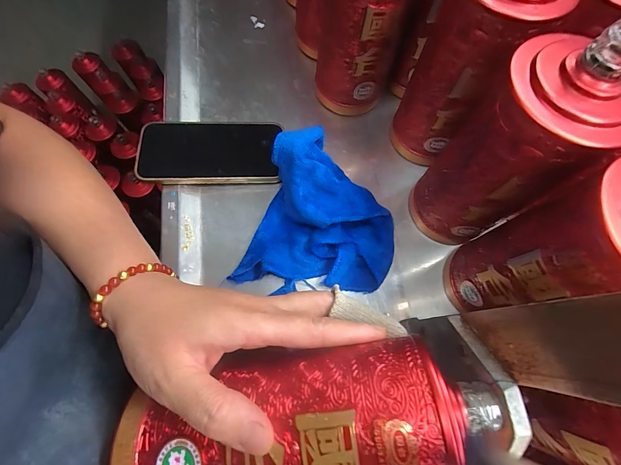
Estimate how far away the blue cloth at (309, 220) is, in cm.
29.6
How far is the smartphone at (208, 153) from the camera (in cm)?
34.5
